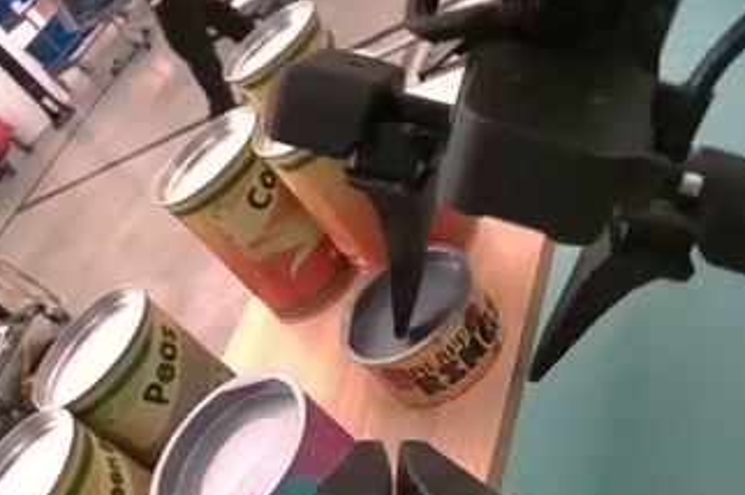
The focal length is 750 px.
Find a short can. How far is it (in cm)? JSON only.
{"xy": [433, 361], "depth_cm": 30.0}
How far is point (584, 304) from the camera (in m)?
0.273
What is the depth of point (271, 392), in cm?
25.1
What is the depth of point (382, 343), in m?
0.319
